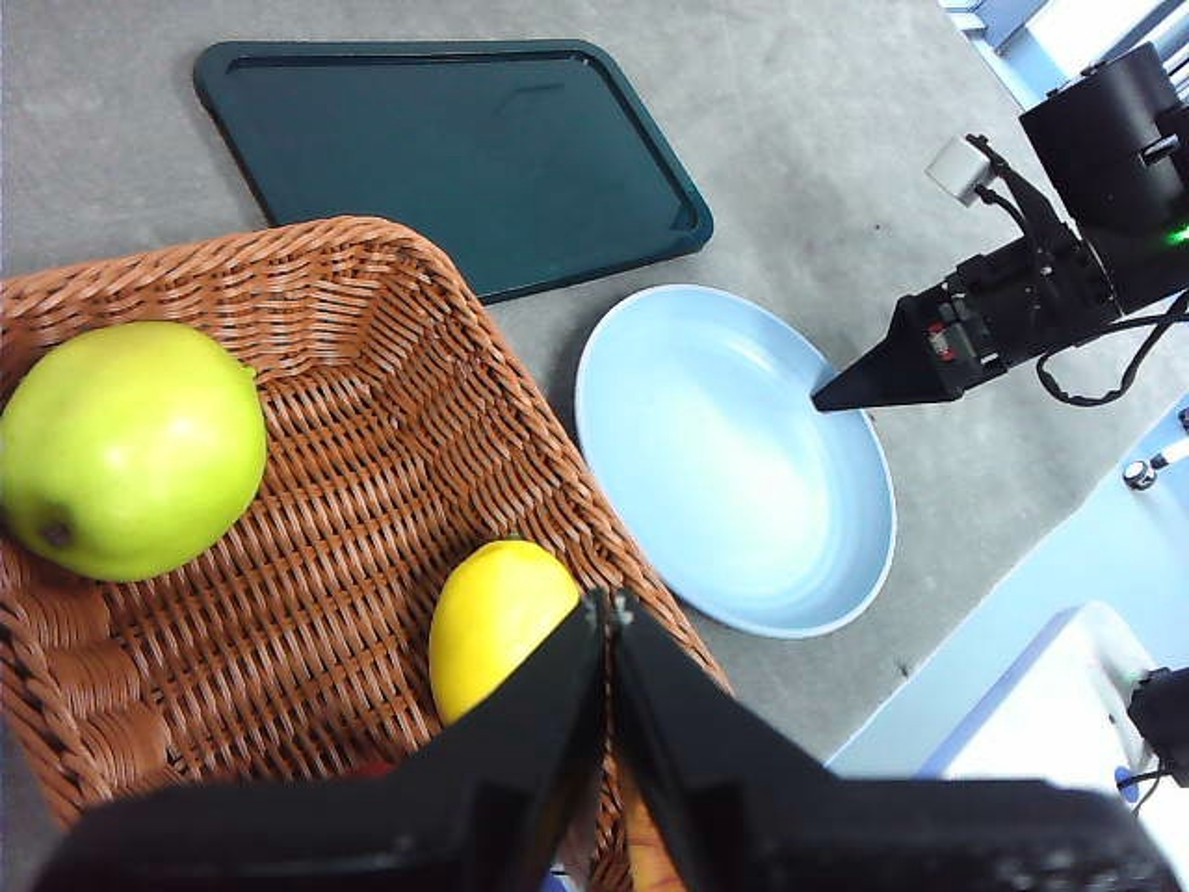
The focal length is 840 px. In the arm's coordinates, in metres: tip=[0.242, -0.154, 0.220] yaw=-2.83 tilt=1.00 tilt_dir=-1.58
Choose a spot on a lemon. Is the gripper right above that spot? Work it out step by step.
Lemon: at (498, 617)
Going straight down, the gripper lands at: (339, 825)
Offset right in the picture ~ 0.030 m
Offset up in the picture ~ 0.058 m
Picture right, in the arm's axes = (cos(yaw), sin(yaw)) = (cos(-2.83), sin(-2.83)) = (-0.952, -0.307)
Picture up, in the arm's axes = (-sin(yaw), cos(yaw)) = (0.307, -0.952)
Move = offset right * picture right + offset up * picture up = 0.030 * (-0.952, -0.307) + 0.058 * (0.307, -0.952) = (-0.011, -0.064) m
New position = tip + move = (0.242, -0.154) + (-0.011, -0.064) = (0.231, -0.218) m
Distance to move = sqrt((-0.011)**2 + (-0.064)**2) = 0.065 m
Lined up (within 0.02 m)? 0.065 >= 0.02, so no
